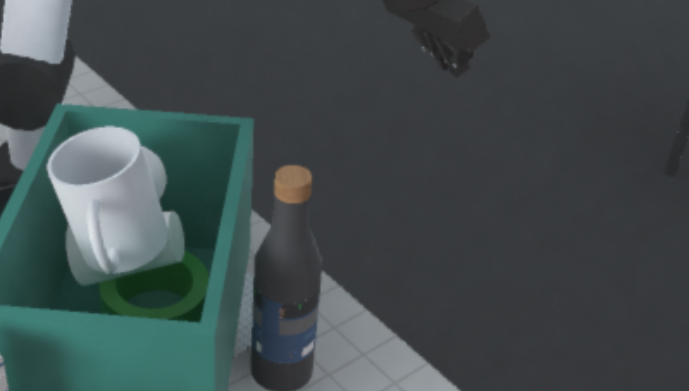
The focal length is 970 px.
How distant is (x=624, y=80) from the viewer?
109.43 inches

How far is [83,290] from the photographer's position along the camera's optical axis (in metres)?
0.985

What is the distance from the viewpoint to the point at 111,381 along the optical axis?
29.86 inches

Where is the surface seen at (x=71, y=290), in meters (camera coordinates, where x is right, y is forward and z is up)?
(-0.283, 0.983, -0.098)

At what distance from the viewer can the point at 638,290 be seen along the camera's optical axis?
2077 millimetres

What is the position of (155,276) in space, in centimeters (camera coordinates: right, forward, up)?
(-19.4, 98.2, -8.3)

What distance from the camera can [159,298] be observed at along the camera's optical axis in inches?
38.77

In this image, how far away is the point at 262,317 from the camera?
2.818 feet

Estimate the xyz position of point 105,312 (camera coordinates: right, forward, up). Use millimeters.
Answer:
(-229, 916, -112)

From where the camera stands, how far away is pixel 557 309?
6.592ft

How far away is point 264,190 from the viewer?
2241 millimetres

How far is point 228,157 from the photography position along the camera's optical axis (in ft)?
3.204
